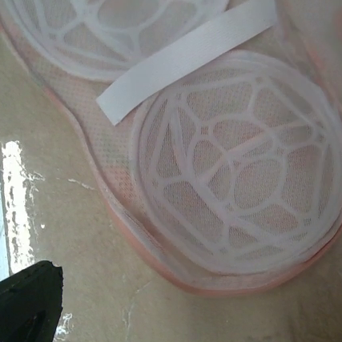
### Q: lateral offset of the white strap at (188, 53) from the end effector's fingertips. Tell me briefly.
It's 14mm left.

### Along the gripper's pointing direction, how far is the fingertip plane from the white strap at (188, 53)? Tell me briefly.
The white strap at (188, 53): 166mm.

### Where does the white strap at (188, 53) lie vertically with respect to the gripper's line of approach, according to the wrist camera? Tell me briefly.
Go 50mm up.

